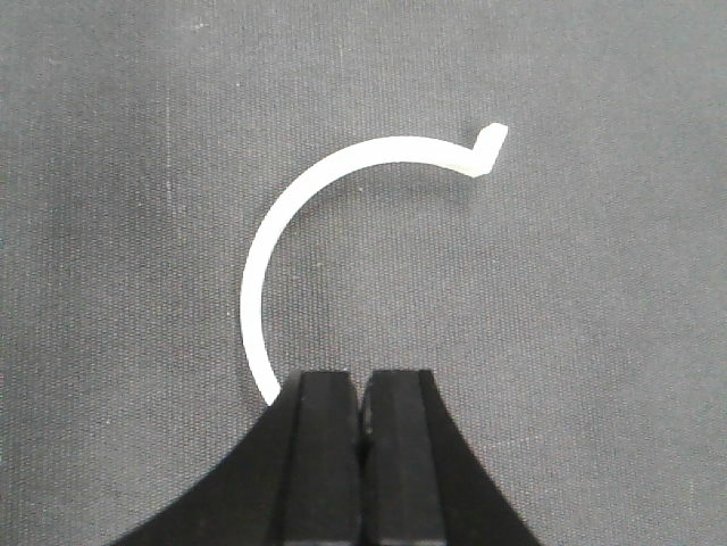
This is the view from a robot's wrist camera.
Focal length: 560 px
Q1. How far is pixel column 212, row 279 from where the picture was taken?
Options: 13.5 centimetres | 54.4 centimetres | 27.1 centimetres | 6.7 centimetres
A1. 27.1 centimetres

Q2. For this image, determine the depth of pixel column 151, row 338.
Options: 41.9 centimetres | 26.6 centimetres | 66.1 centimetres | 16.9 centimetres
A2. 26.6 centimetres

Q3. What is the distance between the camera and pixel column 80, row 156?
Options: 49.2 centimetres | 27.2 centimetres | 15.1 centimetres
A3. 27.2 centimetres

Q4. Measure the straight-line distance from pixel column 151, row 338 to pixel column 468, row 160.
Options: 17.3 centimetres | 9.9 centimetres
A4. 17.3 centimetres

Q5. what depth is pixel column 578, row 330 at
Options: 28.8 centimetres | 13.5 centimetres | 19.8 centimetres | 9.3 centimetres
A5. 28.8 centimetres

Q6. What's the camera depth reading for pixel column 210, row 395?
Options: 51.4 centimetres | 193.4 centimetres | 26.5 centimetres | 99.7 centimetres
A6. 26.5 centimetres

Q7. How far away does pixel column 468, row 160 sit from the point where this was shot?
Options: 27.4 centimetres | 43.4 centimetres
A7. 27.4 centimetres

Q8. Estimate depth: pixel column 409, row 366.
Options: 39.0 centimetres | 19.4 centimetres | 27.5 centimetres
A8. 27.5 centimetres

